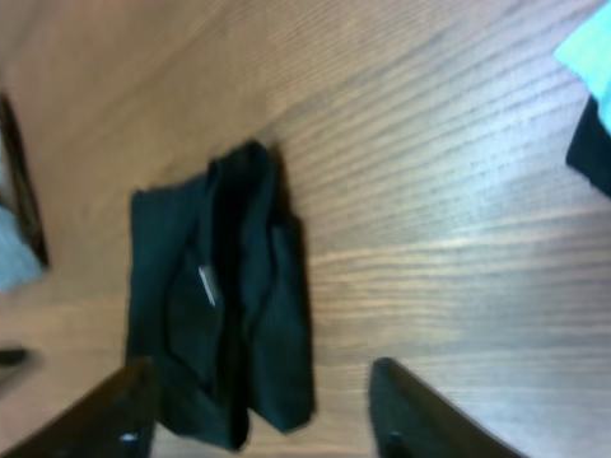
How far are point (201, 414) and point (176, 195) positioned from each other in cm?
19.3

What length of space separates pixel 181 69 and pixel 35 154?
1.101ft

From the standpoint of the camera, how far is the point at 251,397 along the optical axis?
34.2 centimetres

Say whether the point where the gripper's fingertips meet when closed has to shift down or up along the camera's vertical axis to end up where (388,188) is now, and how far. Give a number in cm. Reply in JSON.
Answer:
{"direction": "up", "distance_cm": 6.2}

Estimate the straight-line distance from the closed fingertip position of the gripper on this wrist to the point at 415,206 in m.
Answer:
0.213

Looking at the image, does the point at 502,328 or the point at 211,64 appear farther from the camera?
the point at 211,64

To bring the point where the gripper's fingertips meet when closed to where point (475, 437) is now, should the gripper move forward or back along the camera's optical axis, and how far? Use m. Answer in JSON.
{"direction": "back", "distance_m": 0.033}

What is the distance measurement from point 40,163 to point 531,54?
598 mm

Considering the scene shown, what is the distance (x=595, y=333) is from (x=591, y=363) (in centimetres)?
1.7

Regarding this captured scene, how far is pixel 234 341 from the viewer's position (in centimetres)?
32.9

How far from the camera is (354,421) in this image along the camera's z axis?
34.2 cm

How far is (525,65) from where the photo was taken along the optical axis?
0.779ft

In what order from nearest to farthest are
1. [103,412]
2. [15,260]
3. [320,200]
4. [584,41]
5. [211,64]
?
1. [103,412]
2. [584,41]
3. [320,200]
4. [211,64]
5. [15,260]

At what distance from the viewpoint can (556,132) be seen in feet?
0.774

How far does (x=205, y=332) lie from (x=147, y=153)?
20.6 cm

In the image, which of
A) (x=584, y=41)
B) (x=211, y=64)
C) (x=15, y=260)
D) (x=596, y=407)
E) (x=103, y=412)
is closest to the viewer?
(x=103, y=412)

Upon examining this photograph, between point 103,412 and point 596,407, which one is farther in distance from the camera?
point 596,407

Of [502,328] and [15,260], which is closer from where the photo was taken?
[502,328]

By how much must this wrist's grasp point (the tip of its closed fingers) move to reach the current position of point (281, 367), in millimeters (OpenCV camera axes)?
(-9, 77, 240)

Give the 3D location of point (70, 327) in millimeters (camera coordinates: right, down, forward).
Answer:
(-357, 151, 593)

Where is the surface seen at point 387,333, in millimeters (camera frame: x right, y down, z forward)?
(59, 77, 311)

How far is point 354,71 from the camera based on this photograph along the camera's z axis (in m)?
0.289

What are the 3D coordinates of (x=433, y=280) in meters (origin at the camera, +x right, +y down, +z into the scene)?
(0.084, 0.034, 0.286)

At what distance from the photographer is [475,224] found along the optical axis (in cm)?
26.6

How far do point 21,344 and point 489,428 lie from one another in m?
0.792

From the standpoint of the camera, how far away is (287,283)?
1.067 ft

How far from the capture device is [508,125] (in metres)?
0.247
